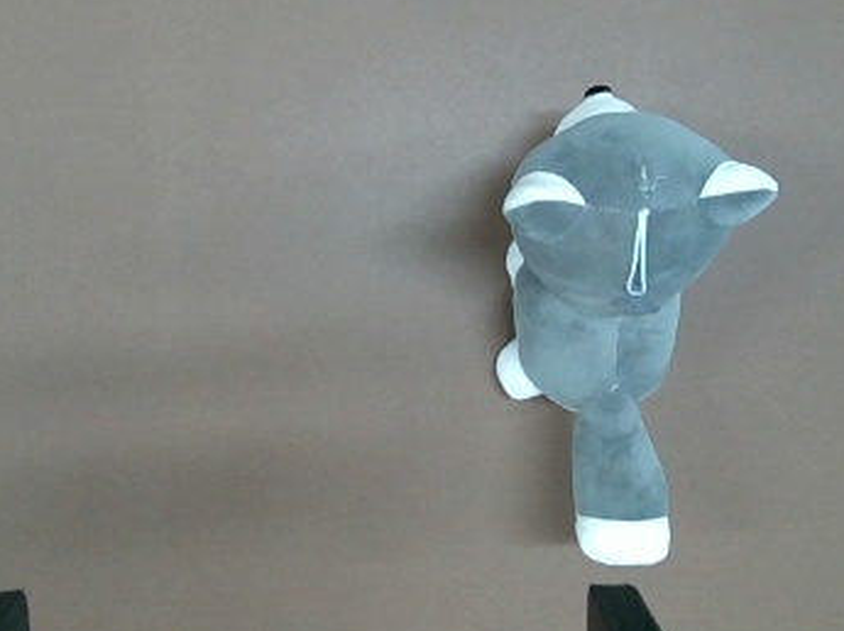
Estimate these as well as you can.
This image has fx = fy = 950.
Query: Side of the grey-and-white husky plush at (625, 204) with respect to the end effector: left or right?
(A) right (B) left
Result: (A)
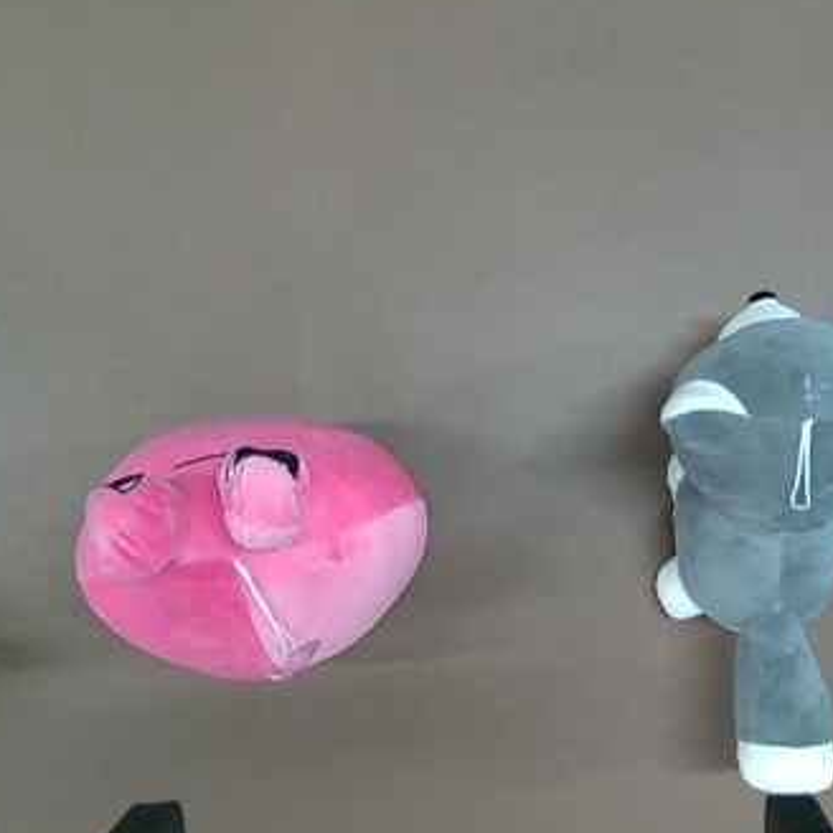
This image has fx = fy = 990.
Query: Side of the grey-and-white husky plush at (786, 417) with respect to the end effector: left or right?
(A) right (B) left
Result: (A)
